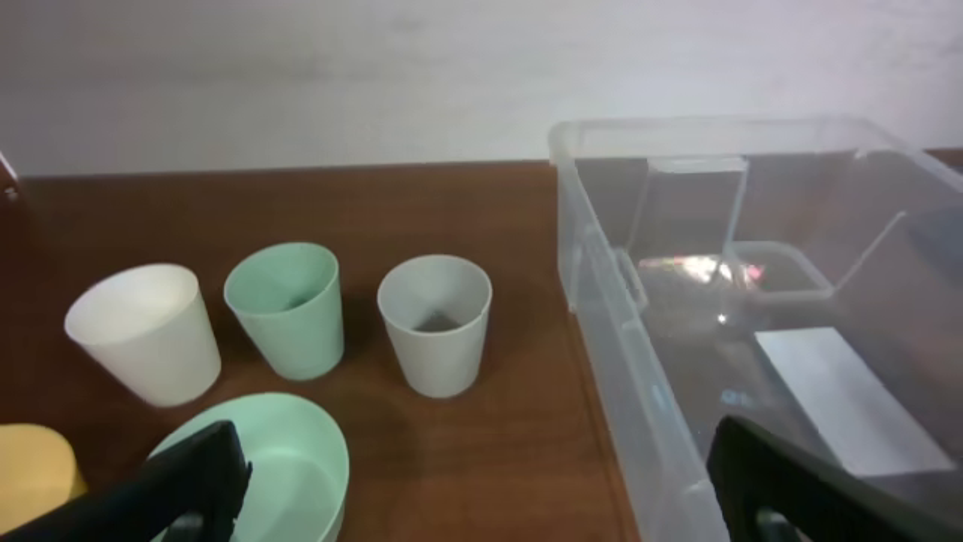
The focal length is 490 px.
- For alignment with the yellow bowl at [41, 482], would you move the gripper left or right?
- Easy: left.
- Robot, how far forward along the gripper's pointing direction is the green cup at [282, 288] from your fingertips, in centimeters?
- Approximately 26.7 cm.
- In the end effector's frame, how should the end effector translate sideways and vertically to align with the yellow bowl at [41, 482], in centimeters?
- Move 24.9 cm left and 15.5 cm down.
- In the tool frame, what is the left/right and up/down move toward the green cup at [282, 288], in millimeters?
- It's 158 mm left and 107 mm down.
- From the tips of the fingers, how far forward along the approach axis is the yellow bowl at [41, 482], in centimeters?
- It's 12.2 cm.
